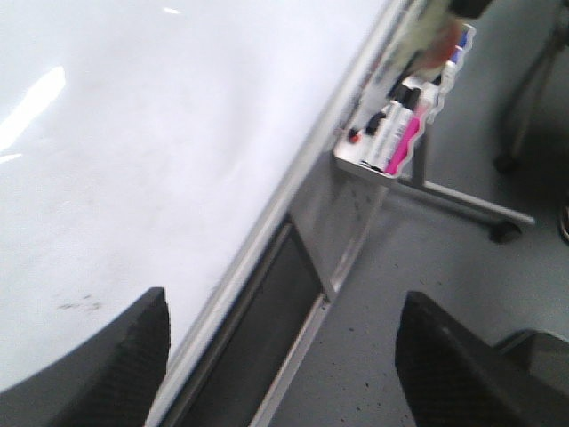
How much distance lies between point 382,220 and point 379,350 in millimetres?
351

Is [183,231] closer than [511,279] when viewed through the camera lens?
Yes

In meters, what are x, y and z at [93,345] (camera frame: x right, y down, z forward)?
(-0.035, 0.028, 0.081)

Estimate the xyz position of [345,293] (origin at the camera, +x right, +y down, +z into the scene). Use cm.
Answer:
(15.8, 25.5, 115.2)

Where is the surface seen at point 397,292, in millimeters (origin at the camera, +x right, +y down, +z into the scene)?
(289, 247, 1127)

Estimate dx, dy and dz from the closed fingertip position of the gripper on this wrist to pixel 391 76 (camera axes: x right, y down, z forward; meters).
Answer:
(0.050, -0.089, 0.091)

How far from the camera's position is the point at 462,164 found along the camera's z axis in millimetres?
1263

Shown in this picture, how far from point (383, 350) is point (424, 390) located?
1042mm

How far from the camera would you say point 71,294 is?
11.07 inches

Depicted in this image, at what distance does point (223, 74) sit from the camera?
34.1 cm

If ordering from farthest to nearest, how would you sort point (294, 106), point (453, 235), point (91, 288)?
point (453, 235)
point (294, 106)
point (91, 288)

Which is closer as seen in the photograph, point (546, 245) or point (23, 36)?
point (23, 36)

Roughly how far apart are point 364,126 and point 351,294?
26.43 inches

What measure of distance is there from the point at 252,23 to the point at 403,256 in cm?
93.3

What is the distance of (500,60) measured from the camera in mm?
1411

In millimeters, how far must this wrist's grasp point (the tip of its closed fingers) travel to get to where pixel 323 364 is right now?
1034

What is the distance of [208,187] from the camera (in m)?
0.336

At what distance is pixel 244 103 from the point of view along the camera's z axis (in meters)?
0.353

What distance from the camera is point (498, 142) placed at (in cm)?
127.1

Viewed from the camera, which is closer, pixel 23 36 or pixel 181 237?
pixel 23 36

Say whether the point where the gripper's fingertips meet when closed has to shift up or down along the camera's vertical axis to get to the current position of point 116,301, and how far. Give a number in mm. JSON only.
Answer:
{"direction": "down", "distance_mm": 38}

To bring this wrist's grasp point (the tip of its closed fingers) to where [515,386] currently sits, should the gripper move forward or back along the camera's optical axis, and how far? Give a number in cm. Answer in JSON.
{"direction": "back", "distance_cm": 4.3}

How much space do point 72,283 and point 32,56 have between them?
0.460ft

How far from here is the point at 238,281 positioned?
1.140ft

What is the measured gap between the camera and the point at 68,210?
279 millimetres

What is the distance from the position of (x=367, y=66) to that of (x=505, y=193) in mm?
927

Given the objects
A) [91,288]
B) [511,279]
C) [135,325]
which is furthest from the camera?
[511,279]
